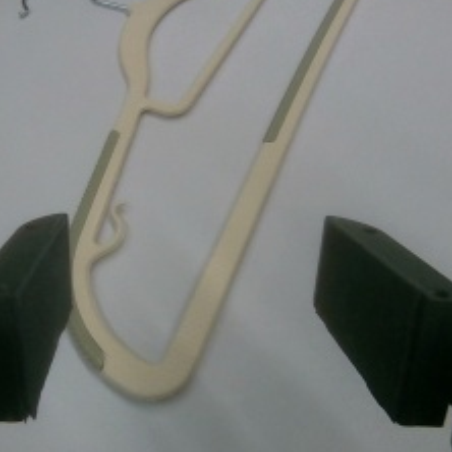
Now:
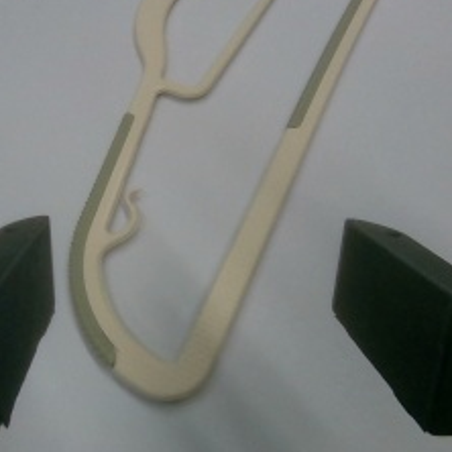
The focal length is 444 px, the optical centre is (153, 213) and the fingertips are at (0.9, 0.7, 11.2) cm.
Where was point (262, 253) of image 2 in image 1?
[241, 258]
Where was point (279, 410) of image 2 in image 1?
[257, 405]
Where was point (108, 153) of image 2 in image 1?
[95, 169]
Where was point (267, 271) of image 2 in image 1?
[246, 276]
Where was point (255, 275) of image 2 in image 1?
[235, 280]
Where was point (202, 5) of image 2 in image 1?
[184, 25]
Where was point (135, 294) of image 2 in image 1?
[122, 301]
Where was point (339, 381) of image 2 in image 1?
[313, 377]
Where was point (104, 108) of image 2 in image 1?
[91, 124]
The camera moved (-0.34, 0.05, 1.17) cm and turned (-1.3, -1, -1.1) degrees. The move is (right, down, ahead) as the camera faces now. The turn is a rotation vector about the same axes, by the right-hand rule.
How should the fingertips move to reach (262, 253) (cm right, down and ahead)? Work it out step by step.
In image 1: (241, 258)
Lens distortion: small
Corrected for the turn = (241, 258) rotated by (1.3, 1, 1.1) degrees = (248, 250)
Shift in x = 248 − 262 = -14 px
Pixels from centre = 248 − 153 = 95 px
Depth = (focal length × move right − pixels from centre × move ahead) ÷ shift = (444 × (-0.34) − 95 × 1.17) ÷ (-14) = (-150.96 − 111.15) ÷ (-14) = -262.11 ÷ (-14) = 18.7 cm
Right of the camera = (x − centre x) × depth ÷ focal length = (262 − 153) × 18.7 ÷ 444 = 4.6 cm
Down from the camera = (y − centre y) × depth ÷ focal length = (253 − 213) × 18.7 ÷ 444 = 1.7 cm
Offset = (right, down, depth) − fingertips = (4.6, 1.7, 18.7) − (0.9, 0.7, 11.2) = (3.7, 1.0, 7.5) cm
Between the fingers? no
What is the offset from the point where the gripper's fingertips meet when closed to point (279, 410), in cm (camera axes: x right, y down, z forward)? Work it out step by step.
In image 1: (257, 405)
Lens distortion: small
Corrected for the turn = (257, 405) rotated by (1.3, 1, 1.1) degrees = (261, 396)
Shift in x = 261 − 279 = -18 px
Pixels from centre = 261 − 153 = 108 px
Depth = (focal length × move right − pixels from centre × move ahead) ÷ shift = (444 × (-0.34) − 108 × 1.17) ÷ (-18) = (-150.96 − 126.36) ÷ (-18) = -277.32 ÷ (-18) = 15.4 cm
Right of the camera = (x − centre x) × depth ÷ focal length = (279 − 153) × 15.4 ÷ 444 = 4.4 cm
Down from the camera = (y − centre y) × depth ÷ focal length = (410 − 213) × 15.4 ÷ 444 = 6.8 cm
Offset = (right, down, depth) − fingertips = (4.4, 6.8, 15.4) − (0.9, 0.7, 11.2) = (3.5, 6.1, 4.2) cm
Between the fingers? no
